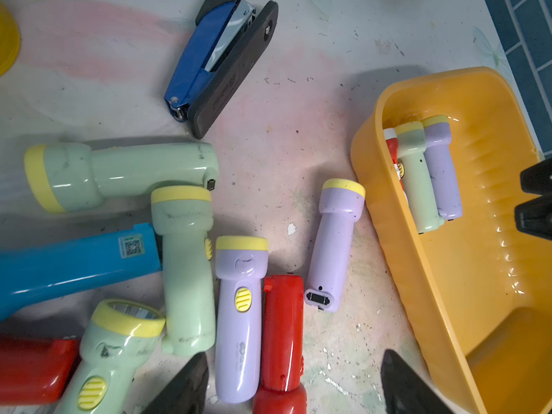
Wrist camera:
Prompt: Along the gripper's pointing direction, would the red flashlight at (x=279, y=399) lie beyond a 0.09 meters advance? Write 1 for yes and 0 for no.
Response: 0

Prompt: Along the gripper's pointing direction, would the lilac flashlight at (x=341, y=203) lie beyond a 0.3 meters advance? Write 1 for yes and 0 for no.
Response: 0

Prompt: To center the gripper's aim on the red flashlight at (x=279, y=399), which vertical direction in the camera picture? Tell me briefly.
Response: Down, as the camera sees it.

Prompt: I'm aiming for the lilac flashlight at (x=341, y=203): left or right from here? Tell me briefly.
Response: right

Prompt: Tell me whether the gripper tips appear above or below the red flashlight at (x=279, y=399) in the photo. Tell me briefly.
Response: The gripper tips appear above the red flashlight at (x=279, y=399) in the photo.

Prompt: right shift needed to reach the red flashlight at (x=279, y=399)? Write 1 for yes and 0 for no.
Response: 0

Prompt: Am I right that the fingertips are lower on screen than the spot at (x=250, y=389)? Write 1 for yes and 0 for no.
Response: 0.

